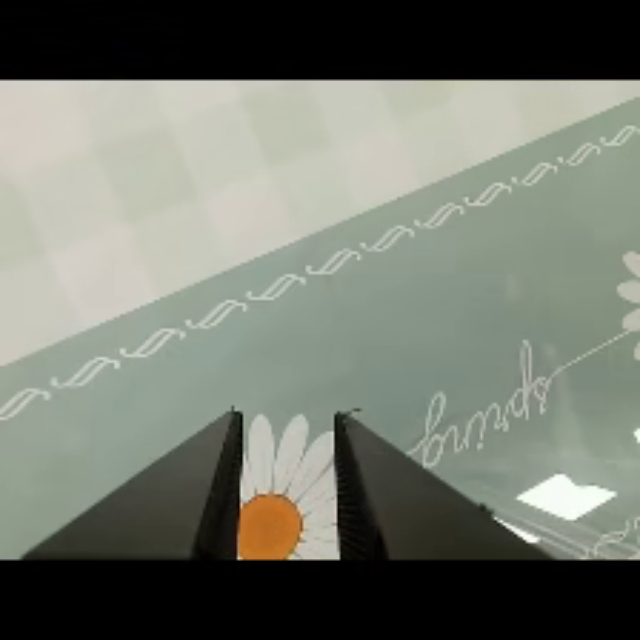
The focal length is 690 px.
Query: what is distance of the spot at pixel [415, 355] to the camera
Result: 38.0 centimetres.
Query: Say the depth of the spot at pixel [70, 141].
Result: 32.2 centimetres.
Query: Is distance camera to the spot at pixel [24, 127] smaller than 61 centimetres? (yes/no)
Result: Yes.
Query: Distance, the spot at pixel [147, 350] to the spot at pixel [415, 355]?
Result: 14.6 centimetres.
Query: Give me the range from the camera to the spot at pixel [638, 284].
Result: 43.1 centimetres.
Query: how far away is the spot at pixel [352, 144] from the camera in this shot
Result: 36.8 centimetres.
